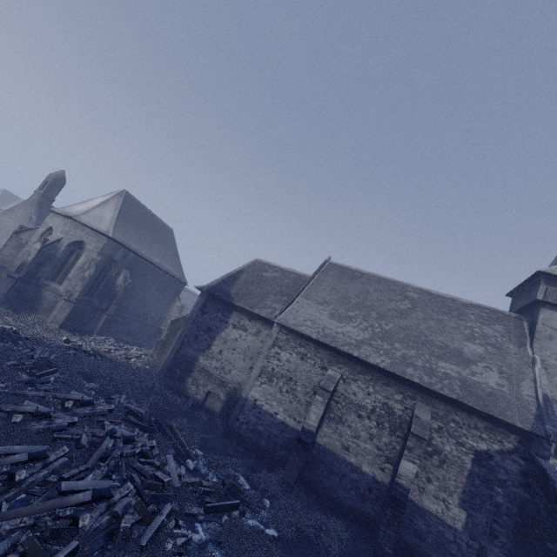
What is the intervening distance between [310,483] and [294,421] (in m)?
2.72

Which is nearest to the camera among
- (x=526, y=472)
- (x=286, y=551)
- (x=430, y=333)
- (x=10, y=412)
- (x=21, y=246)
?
(x=10, y=412)

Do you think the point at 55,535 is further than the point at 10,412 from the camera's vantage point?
No

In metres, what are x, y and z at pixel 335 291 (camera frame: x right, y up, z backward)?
(3.88, -0.92, -18.94)

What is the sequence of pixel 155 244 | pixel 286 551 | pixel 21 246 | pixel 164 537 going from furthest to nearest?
pixel 155 244 → pixel 21 246 → pixel 286 551 → pixel 164 537

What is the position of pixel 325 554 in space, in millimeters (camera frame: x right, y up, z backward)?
(1578, -9364, -9438)

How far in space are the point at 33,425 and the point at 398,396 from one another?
14.3 meters

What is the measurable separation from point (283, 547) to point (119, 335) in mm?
21939

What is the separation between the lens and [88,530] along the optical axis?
5.80m

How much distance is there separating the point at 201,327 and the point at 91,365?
656 centimetres

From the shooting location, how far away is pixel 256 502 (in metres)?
9.88

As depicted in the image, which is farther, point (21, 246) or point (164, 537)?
point (21, 246)

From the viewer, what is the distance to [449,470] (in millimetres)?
11969

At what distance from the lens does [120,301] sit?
75.0ft

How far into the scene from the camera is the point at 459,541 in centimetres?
1105

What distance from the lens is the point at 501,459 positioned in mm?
11602

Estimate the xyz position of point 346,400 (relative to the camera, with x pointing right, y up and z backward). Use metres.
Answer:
(3.50, -6.26, -14.25)

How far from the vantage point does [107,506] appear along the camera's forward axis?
658cm

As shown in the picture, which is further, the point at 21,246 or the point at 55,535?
the point at 21,246

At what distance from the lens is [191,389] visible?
17.9 meters

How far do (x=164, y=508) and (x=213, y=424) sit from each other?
9.73 m

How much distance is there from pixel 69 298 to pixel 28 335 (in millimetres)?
4728

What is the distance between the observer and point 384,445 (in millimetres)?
13039
